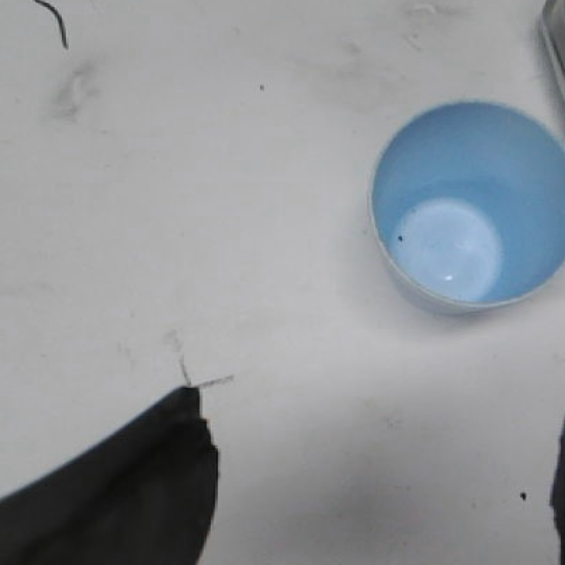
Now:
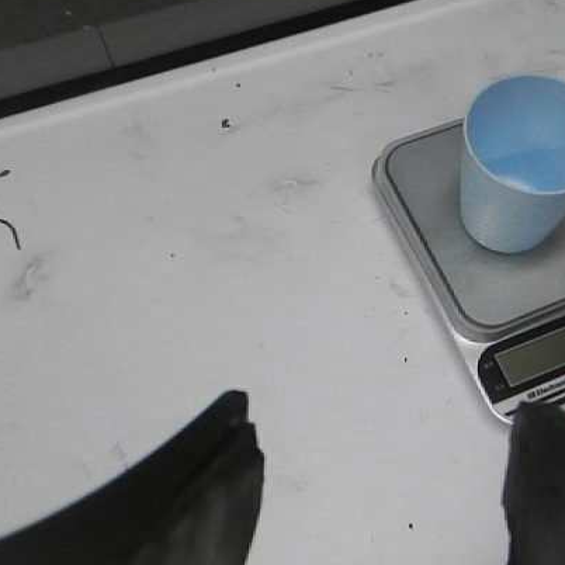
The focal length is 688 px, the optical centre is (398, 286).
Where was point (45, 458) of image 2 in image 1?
[85, 332]
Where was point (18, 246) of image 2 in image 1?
[65, 44]
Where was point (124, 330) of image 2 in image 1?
[192, 182]
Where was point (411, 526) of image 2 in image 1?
[523, 495]
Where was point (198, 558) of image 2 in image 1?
on the gripper
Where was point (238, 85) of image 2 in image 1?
out of view
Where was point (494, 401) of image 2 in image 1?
out of view
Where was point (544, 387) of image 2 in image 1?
out of view
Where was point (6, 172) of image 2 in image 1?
out of view
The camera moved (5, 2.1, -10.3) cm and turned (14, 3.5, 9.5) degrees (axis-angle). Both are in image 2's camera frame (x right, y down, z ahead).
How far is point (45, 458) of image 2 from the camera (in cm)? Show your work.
Match in image 1: (85, 332)
Lens distortion: small
With the camera's turn undone = (85, 332) rotated by (-14, -3.5, -9.5) degrees = (40, 572)
Shift in y = 572 - 458 = 114 px
Pixels from centre = 572 - 286 = 286 px
Depth = (focal length * move down - pixels from centre * move ahead) / shift = (688 * 2.1 - 286 * (-10.3)) / 114 = (1444.8 - (-2945.8)) / 114 = 4390.6 / 114 = 38.5 cm
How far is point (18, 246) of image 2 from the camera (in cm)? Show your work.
Match in image 1: (65, 44)
Lens distortion: small
With the camera's turn undone = (65, 44) rotated by (-14, -3.5, -9.5) degrees = (6, 276)
Shift in y = 276 - 246 = 30 px
Pixels from centre = 276 - 286 = -10 px
Depth = (focal length * move down - pixels from centre * move ahead) / shift = (688 * 2.1 - (-10) * (-10.3)) / 30 = (1444.8 - 103) / 30 = 1341.8 / 30 = 44.7 cm
